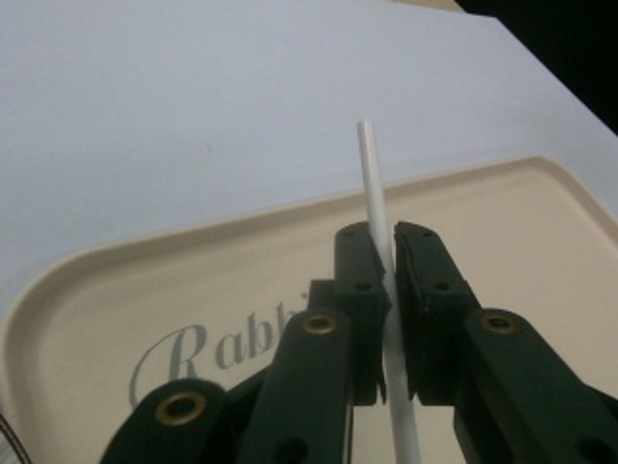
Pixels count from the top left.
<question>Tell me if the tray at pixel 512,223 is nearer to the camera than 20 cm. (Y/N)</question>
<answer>N</answer>
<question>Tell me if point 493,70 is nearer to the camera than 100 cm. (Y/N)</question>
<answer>Y</answer>
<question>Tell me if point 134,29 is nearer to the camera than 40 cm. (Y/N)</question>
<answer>Y</answer>
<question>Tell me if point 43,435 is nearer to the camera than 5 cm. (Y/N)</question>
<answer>N</answer>
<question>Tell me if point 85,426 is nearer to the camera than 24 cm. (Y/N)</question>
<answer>Y</answer>
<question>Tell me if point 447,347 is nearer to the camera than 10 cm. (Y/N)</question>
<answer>Y</answer>
